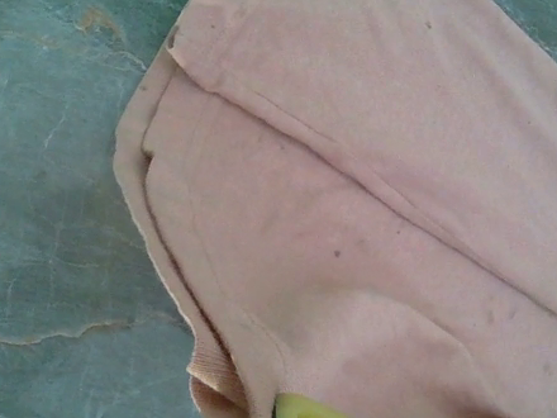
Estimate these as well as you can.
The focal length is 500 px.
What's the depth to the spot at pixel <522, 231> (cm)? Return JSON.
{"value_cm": 31}
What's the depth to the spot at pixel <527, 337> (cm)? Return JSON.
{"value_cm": 31}
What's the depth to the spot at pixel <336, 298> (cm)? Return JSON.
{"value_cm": 25}
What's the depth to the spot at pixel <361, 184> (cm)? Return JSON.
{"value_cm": 27}
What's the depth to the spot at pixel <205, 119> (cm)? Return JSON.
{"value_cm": 23}
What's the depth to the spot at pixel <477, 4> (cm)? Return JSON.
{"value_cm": 29}
